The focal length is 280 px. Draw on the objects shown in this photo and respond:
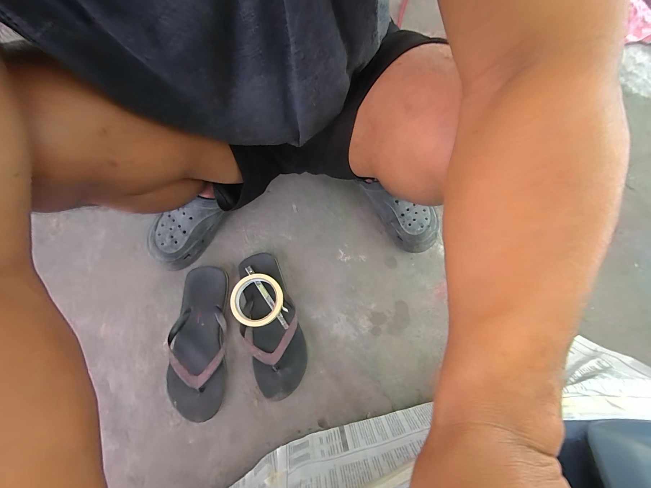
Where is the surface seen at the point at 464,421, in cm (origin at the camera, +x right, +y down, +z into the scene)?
(7.0, 9.0, 13.9)

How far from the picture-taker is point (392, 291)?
22.52 inches

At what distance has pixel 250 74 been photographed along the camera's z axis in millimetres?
255

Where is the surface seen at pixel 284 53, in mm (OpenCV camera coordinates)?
(-37, -171, 247)

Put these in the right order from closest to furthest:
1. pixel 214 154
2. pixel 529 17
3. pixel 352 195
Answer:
pixel 529 17 < pixel 214 154 < pixel 352 195

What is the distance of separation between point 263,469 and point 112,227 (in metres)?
0.575

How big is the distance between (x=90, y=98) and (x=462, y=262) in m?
0.307

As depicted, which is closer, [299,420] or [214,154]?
[214,154]

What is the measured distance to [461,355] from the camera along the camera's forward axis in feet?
0.504

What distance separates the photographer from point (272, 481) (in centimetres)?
39.4

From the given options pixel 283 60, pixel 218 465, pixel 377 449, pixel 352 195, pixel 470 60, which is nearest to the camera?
pixel 470 60

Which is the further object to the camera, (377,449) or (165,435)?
(165,435)

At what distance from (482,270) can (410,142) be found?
0.156m

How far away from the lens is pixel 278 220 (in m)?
0.624

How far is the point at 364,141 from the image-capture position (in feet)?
1.067

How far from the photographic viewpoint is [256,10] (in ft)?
0.675

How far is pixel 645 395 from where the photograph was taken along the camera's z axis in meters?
0.350

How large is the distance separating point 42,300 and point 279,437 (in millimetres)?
431

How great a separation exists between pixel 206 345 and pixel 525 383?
1.712ft

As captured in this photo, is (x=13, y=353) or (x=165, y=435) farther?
(x=165, y=435)

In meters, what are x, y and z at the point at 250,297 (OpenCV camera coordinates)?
(-0.153, 0.109, 0.560)

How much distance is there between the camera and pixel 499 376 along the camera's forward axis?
0.137 meters

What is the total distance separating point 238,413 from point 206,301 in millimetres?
211
